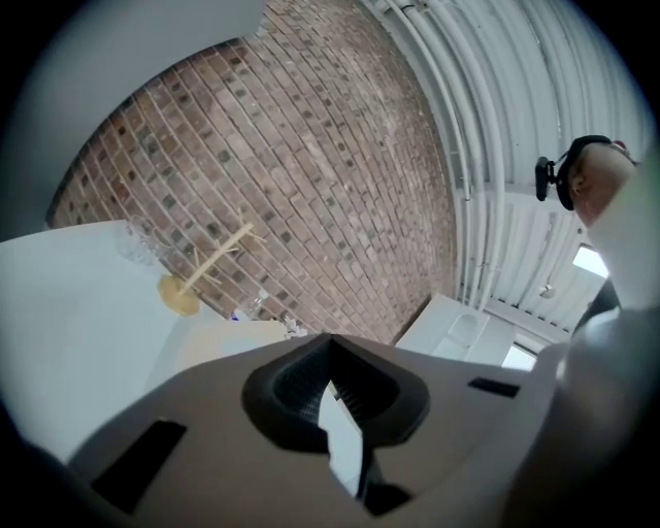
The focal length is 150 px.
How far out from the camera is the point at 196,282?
1.530 ft

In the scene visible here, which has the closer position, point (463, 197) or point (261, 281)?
point (261, 281)

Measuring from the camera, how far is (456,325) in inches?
41.44

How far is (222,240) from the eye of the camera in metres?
0.481

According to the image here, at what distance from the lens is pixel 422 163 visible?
856 mm

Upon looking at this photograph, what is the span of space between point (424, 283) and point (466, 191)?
2.961ft

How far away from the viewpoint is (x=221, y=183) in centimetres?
42.7

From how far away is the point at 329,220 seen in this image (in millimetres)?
661

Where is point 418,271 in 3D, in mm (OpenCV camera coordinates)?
(719, 97, 1163)

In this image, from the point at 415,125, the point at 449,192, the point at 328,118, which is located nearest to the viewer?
the point at 328,118

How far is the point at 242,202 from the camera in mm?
481

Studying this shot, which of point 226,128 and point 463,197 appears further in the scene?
point 463,197

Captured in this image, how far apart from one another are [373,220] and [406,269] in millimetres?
519

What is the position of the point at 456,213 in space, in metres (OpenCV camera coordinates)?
(1.287, -0.466, 1.294)

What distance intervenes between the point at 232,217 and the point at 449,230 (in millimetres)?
1714

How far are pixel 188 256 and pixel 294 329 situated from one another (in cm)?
49.2

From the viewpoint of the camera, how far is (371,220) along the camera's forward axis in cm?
77.4

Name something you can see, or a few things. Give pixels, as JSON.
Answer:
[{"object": "folder", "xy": [223, 337]}]
